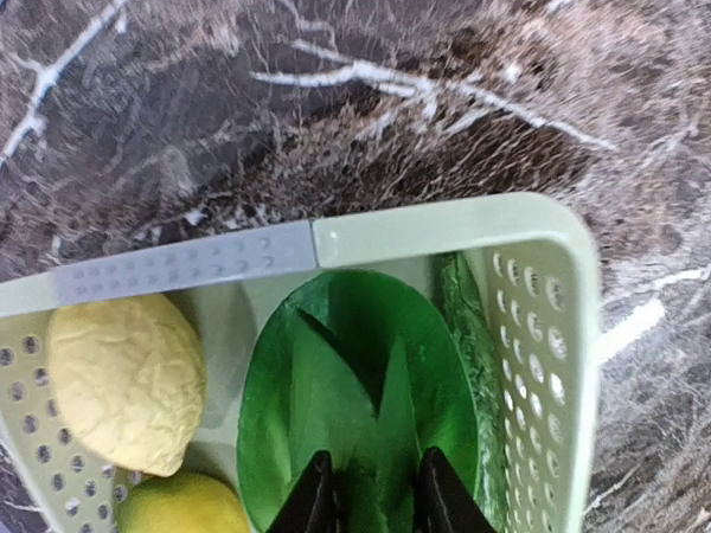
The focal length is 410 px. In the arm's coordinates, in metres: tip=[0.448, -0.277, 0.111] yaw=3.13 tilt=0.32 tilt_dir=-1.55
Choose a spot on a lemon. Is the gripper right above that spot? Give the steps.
Lemon: pixel (127, 366)
Going straight down, the gripper lands at: (379, 465)
Offset right in the picture ≈ -0.086 m
Offset up in the picture ≈ 0.013 m
Picture right, in the arm's axes = (cos(yaw), sin(yaw)) = (cos(3.13), sin(3.13)) = (-1.000, 0.012)
Picture up, in the arm's axes = (-sin(yaw), cos(yaw)) = (-0.012, -1.000)
Move = offset right × picture right + offset up × picture up = -0.086 × (-1.000, 0.012) + 0.013 × (-0.012, -1.000) = (0.086, -0.014) m
Target = tip + move = (0.448, -0.277) + (0.086, -0.014) = (0.534, -0.291) m
Length of the move = √(0.086² + (-0.014)²) = 0.087 m
Lined up (within 0.02 m)? 0.087 ≥ 0.02, so no
